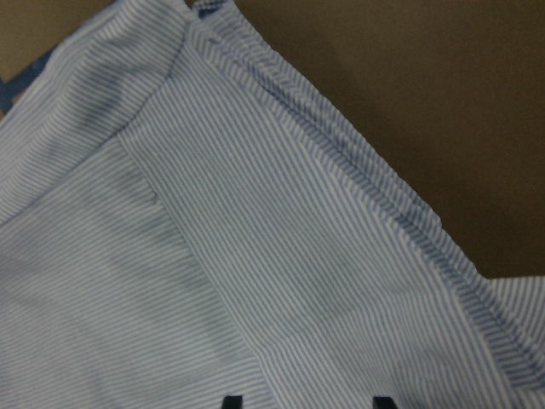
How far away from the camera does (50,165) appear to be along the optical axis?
20.0 cm

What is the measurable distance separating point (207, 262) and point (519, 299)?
13.3 cm

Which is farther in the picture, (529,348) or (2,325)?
(2,325)

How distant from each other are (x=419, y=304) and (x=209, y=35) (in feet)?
0.463

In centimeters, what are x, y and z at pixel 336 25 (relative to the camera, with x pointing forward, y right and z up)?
(17.3, 2.8, 7.8)

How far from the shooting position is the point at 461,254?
0.160m

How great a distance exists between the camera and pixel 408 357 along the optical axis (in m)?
0.160

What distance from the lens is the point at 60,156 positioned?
0.645 feet

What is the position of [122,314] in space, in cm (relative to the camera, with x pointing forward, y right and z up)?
(20.6, -7.9, -5.8)

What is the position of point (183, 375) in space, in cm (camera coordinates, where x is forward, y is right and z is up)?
(19.9, -4.6, -8.7)

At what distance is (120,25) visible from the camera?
167 millimetres

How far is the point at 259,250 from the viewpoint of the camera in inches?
6.94

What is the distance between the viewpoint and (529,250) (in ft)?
0.544

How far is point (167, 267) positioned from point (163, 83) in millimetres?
87

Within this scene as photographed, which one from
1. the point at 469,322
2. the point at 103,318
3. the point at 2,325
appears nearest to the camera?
the point at 469,322

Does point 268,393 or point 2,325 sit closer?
point 268,393

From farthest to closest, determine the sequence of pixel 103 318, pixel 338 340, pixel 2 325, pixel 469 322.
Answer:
pixel 2 325 → pixel 103 318 → pixel 338 340 → pixel 469 322

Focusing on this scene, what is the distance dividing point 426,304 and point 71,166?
0.178 metres

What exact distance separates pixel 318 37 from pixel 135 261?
138 millimetres

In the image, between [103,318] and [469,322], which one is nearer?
[469,322]

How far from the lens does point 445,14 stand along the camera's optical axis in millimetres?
160

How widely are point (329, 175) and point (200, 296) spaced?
87 millimetres

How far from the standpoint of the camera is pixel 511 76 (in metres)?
0.157
